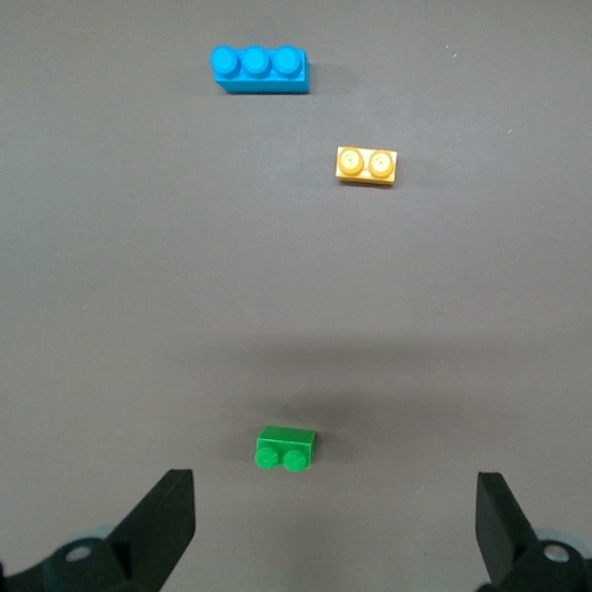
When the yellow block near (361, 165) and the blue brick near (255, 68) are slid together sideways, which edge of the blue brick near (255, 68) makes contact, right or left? Right
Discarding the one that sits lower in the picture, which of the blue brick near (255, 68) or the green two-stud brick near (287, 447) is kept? The blue brick
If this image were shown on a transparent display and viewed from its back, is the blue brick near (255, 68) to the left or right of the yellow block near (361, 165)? Right
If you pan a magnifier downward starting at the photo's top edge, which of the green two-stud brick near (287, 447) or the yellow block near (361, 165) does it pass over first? The yellow block
